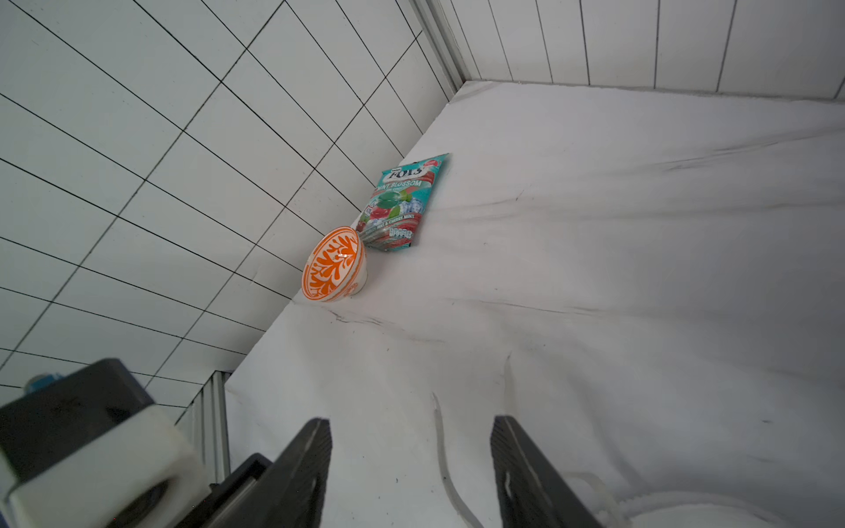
Fingertips: closer than 60 cm to the orange patterned bowl located at column 336, row 266? Reply YES or NO.
YES
